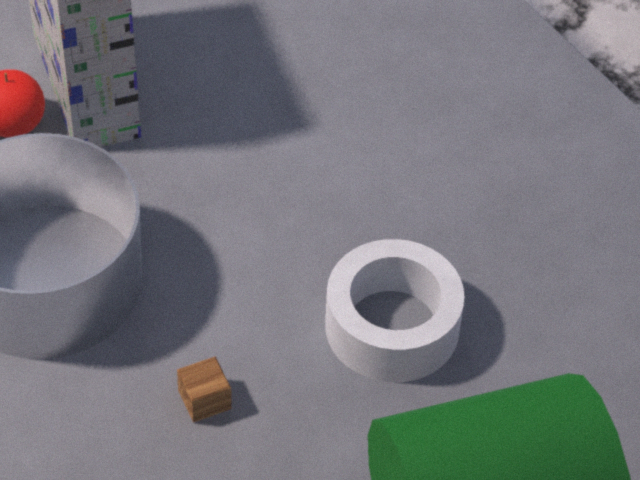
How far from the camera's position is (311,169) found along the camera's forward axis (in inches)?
65.32

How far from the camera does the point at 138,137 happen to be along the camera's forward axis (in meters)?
1.68

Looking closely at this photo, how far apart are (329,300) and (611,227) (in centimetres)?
28.5

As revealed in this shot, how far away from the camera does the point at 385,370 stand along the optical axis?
4.936ft

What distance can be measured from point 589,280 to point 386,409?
0.23 metres

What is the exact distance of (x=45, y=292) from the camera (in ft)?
4.75

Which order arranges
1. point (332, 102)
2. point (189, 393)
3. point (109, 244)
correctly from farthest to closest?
1. point (332, 102)
2. point (109, 244)
3. point (189, 393)

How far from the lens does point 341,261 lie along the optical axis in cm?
153.4

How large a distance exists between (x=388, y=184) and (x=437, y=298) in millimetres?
156

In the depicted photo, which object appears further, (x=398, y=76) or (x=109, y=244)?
(x=398, y=76)

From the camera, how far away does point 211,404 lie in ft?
4.85

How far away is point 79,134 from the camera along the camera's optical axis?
1645mm

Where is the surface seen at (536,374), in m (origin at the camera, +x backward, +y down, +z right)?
(-1.526, 0.113, 0.181)

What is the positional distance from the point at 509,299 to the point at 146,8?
480 millimetres

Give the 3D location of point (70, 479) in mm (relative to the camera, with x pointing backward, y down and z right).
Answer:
(-1451, 191, -198)

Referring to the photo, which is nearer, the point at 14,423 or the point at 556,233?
the point at 14,423

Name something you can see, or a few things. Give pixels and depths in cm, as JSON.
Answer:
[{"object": "block", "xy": [204, 389], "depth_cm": 146.7}]

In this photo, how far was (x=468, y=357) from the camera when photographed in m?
1.53
